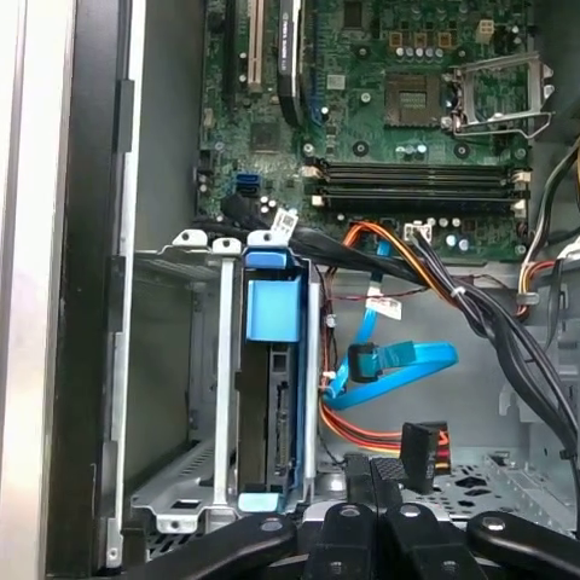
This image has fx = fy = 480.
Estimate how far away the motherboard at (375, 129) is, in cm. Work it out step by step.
Real span ≈ 23.6 cm
Edges: (200, 127), (527, 132)
Apparent span = √((527 − 200)² + (132 − 127)²) = 327 px
Distance = focal length × real span ÷ apparent span = 480 × 23.6 ÷ 327 = 34.6 cm
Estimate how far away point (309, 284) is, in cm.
21.9
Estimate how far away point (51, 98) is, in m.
0.380
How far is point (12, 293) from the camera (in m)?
0.371
